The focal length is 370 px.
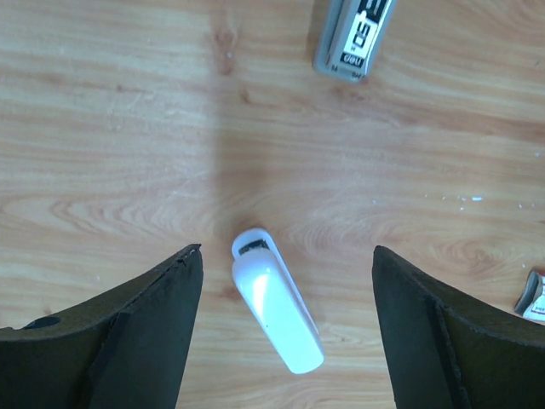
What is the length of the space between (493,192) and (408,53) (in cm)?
12.4

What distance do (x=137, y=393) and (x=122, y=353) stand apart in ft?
0.048

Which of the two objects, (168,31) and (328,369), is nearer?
(168,31)

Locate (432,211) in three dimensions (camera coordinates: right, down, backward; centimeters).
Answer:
(12.0, 0.5, -27.0)

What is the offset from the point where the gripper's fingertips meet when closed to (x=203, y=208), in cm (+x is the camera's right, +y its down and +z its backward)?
(-5.3, -1.6, -10.8)

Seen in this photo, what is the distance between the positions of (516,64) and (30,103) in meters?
0.316

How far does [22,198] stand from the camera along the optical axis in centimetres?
24.6

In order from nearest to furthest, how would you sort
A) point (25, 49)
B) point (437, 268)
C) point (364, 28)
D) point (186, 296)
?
point (186, 296)
point (364, 28)
point (25, 49)
point (437, 268)

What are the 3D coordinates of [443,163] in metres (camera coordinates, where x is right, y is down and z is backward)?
(0.123, -0.030, -0.260)

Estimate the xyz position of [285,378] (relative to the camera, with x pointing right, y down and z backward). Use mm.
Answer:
(11, 146, -305)

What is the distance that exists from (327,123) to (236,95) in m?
0.062

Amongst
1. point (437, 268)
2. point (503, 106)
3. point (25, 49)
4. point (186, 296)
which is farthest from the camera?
point (437, 268)

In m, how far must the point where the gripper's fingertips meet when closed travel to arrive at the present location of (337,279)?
0.145

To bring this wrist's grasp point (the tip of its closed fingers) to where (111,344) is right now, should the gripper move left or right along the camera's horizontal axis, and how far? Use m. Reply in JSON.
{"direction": "left", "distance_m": 0.037}

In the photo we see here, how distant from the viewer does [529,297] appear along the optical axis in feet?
0.974

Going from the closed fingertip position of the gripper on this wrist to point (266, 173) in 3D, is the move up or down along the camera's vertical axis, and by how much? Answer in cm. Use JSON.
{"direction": "up", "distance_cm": 4.0}

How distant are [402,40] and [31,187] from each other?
25.7cm

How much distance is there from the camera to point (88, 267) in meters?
0.263

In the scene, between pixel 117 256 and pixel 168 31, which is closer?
pixel 168 31

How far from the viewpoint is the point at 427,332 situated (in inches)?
3.49

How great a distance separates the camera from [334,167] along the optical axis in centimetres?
25.5

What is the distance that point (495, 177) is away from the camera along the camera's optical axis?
266mm

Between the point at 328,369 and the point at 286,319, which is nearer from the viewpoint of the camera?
the point at 286,319

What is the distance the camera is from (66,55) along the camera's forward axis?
0.731 feet

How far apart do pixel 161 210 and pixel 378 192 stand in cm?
15.3

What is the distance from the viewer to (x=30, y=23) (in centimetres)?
21.7

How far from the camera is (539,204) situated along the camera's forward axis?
275 millimetres
